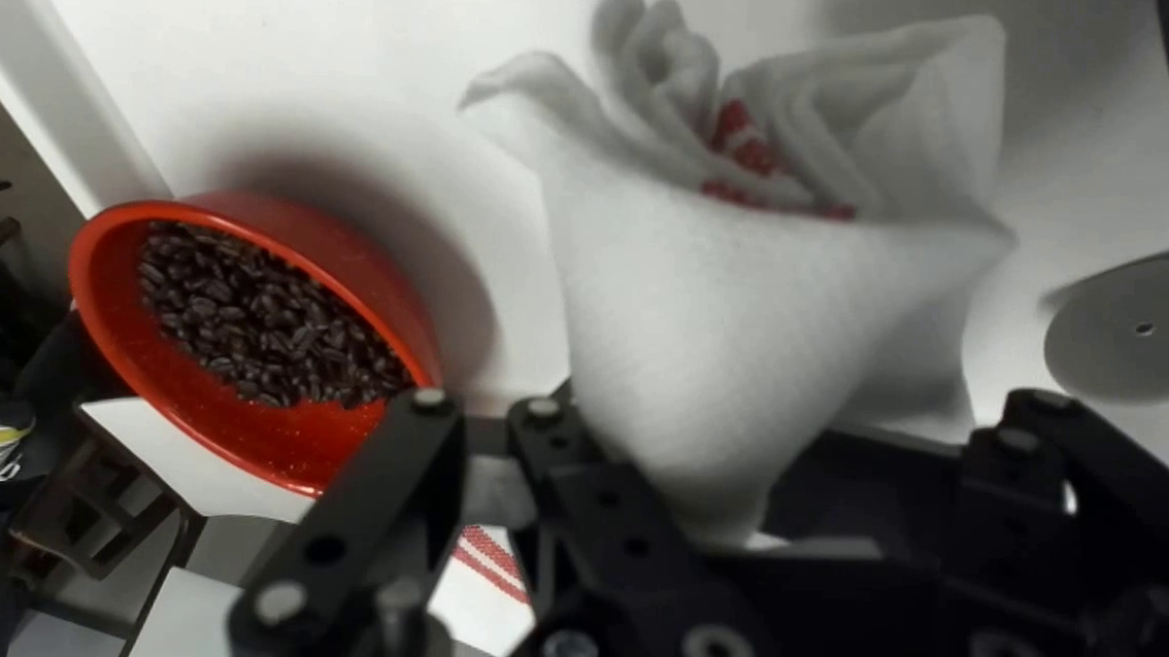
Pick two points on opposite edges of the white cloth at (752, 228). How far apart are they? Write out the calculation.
True size ≈ 7.9 cm
Opposite edges: (566, 303), (1000, 130)
Size in pixels = √((1000 − 566)² + (303 − 130)²) = 467 px
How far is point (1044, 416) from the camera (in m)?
0.122
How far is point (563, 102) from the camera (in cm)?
13.0
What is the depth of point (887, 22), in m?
0.191
